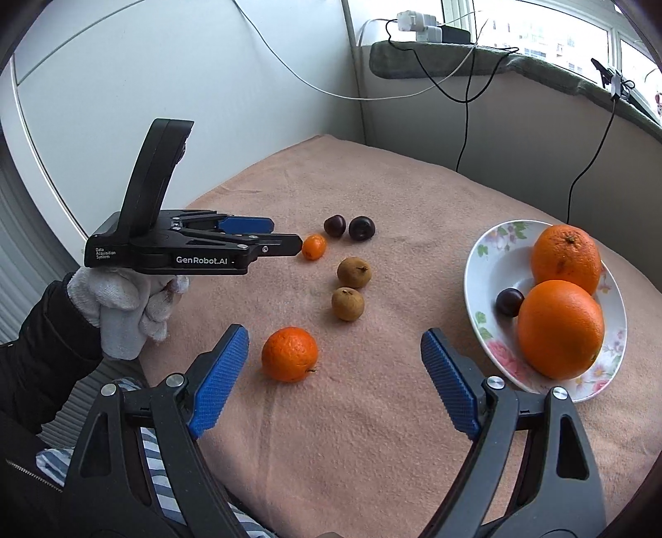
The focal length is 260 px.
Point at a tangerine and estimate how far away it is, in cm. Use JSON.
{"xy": [289, 354], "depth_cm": 15.4}
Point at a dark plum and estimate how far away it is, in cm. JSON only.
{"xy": [509, 302], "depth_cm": 16.0}
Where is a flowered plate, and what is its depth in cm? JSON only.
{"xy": [492, 265], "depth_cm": 19.0}
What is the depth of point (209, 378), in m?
0.074
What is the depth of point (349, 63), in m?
0.446
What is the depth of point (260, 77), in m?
0.345
